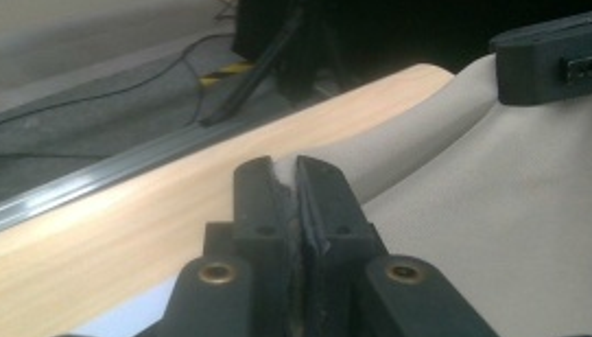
The range from the camera to the point at (110,119) is one hundred thirty-eight centimetres.
In camera coordinates, the beige fabric near (529,211) has a depth of eighteen centimetres.
The difference in camera distance, the point at (289,53) minus the point at (352,292), is one hundred forty-four centimetres.
Ranking the point at (531,108) and the point at (105,108) by depth, the farther comes out as the point at (105,108).
The camera is separated from the point at (44,53) by one hundred fifty-five centimetres.
The beige fabric near (529,211) and the point at (352,292) are thirteen centimetres apart.
The image puts the point at (457,143) at a depth of eighteen centimetres.
